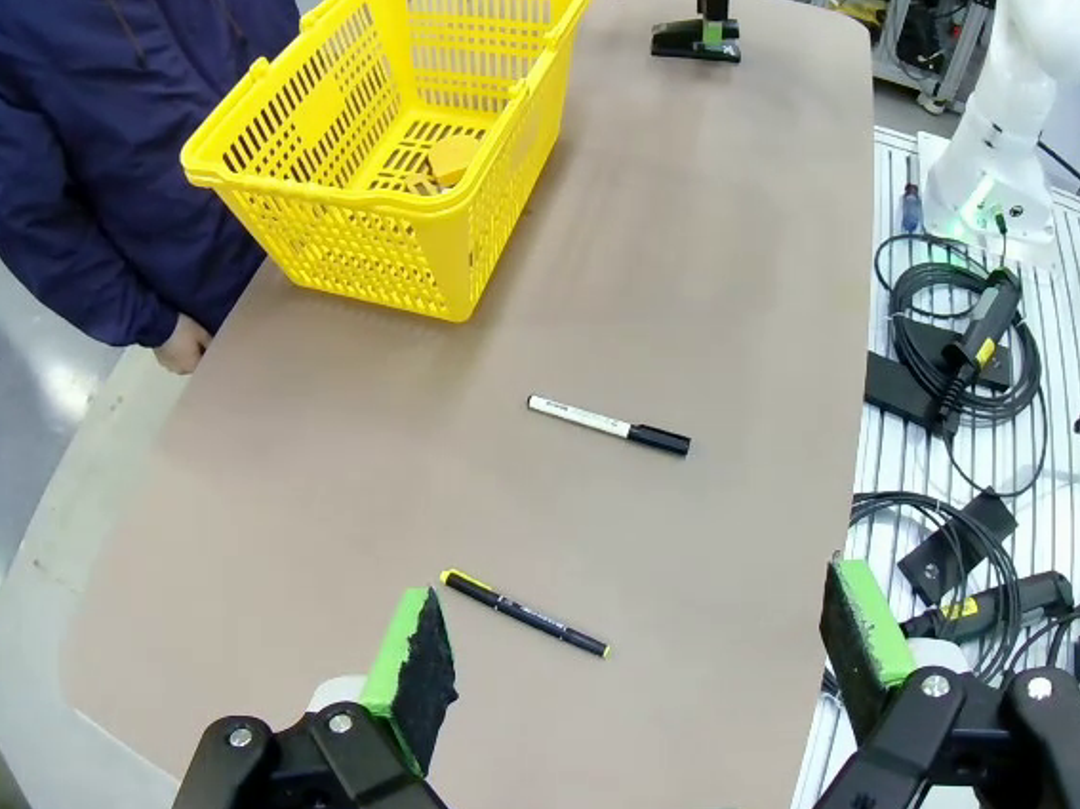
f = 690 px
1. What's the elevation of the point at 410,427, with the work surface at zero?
About 0 millimetres.
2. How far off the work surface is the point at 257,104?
About 174 millimetres.
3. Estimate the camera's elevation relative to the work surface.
About 501 millimetres.
